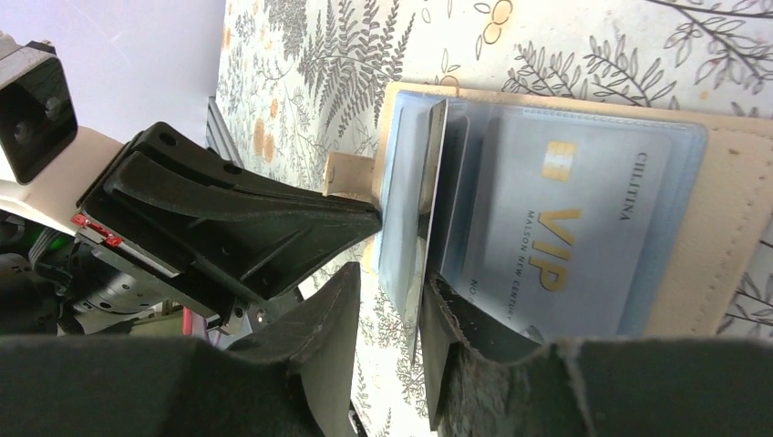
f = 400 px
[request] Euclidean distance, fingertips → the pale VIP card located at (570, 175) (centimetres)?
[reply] 7.1cm.
